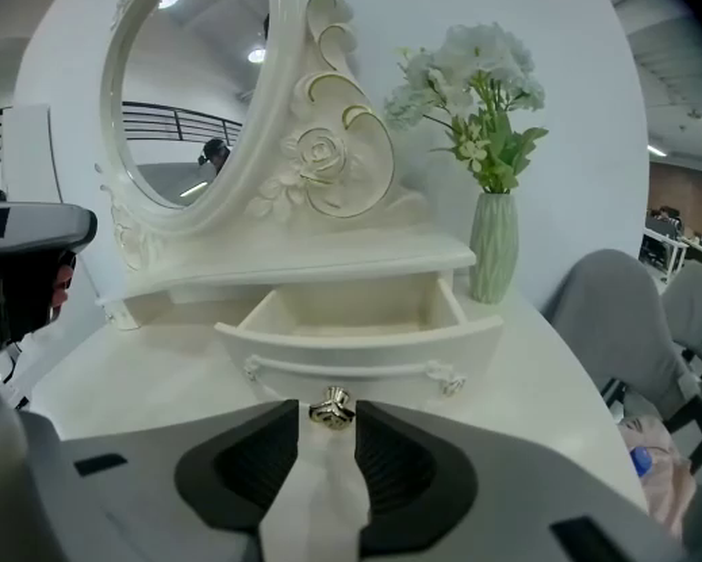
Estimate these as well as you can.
Find the real distance, not the image one, between point (447, 160) and point (218, 255). Use cm.
About 36.2 cm apart.
Checking: how far is point (146, 291) from my camera right now (cm)?
22.6 cm from the camera.
Of point (252, 214) and point (226, 282), which one is farther from the camera?
Point (252, 214) lies farther out.
Point (252, 214) and point (141, 360): distance (cm)?
29.0 cm
How far from the camera would you say point (217, 214) is (cm)?
Point (217, 214) sits about 26.9 cm away.
Which lies at a shorter distance from the camera: point (447, 160) or point (218, 255)?
Going with point (447, 160).
Checking: how far is point (141, 360) from my camera right now (cm)?
20.4 cm or so.
